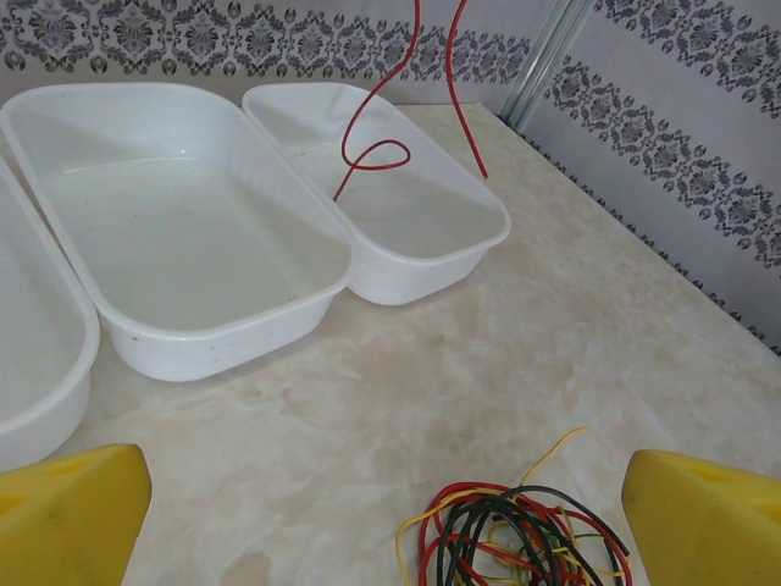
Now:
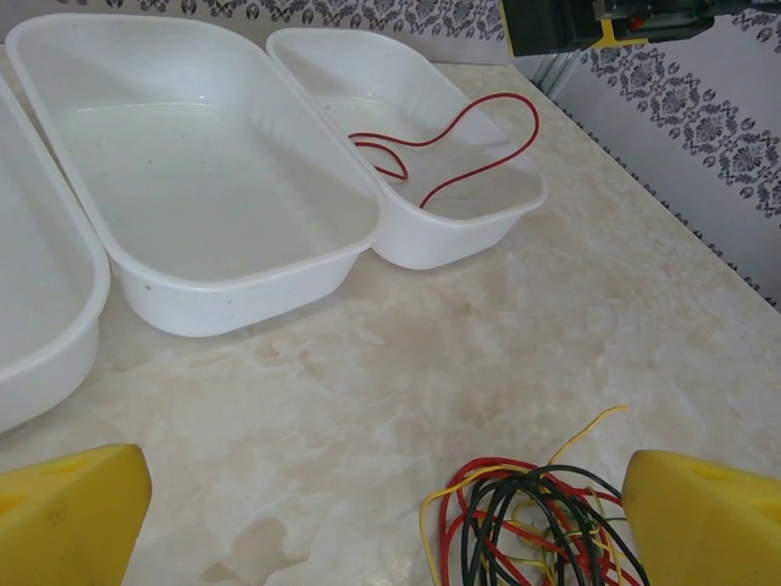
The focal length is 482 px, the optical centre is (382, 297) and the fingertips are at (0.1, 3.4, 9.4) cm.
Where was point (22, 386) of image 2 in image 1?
[21, 438]
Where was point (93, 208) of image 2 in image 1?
[81, 265]
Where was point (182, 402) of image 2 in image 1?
[170, 444]
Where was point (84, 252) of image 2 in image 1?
[74, 307]
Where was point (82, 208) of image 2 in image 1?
[71, 265]
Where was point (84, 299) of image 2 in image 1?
[76, 353]
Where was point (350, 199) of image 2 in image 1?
[324, 244]
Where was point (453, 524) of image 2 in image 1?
[429, 548]
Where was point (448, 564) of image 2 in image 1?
out of view
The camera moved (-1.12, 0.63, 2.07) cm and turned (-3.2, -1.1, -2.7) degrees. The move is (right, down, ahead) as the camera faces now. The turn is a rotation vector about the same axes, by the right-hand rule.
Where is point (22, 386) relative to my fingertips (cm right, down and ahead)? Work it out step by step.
In image 1: (21, 438)
Lens distortion: small, but the point shifts too little to triangulate reliably
Depth ≈ 18.1 cm
Right of the camera ≈ -13.7 cm
Down from the camera ≈ 3.4 cm
From the fingertips = (right, down, depth) - fingertips = (-13.7, 3.4, 18.1) - (0.1, 3.4, 9.4) = (-13.8, 0.0, 8.7) cm
Would closing now pinch that exact spot? no
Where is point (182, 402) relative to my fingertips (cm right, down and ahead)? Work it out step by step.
In image 1: (170, 444)
Lens distortion: small
With the camera's turn undone = (170, 444) rotated by (3.2, 1.1, 2.7) degrees = (178, 404)
Shift in x = 178 - 182 = -4 px, too small to triangulate
Depth ≈ 24.9 cm
Right of the camera = (x - centre x) * depth / focal length = (182 - 382) * 24.9 / 482 = -10.3 cm
Down from the camera = (y - centre y) * depth / focal length = (402 - 297) * 24.9 / 482 = 5.4 cm
From the fingertips = (right, down, depth) - fingertips = (-10.3, 5.4, 24.9) - (0.1, 3.4, 9.4) = (-10.4, 2.0, 15.5) cm
Would closing now pinch that exact spot? no
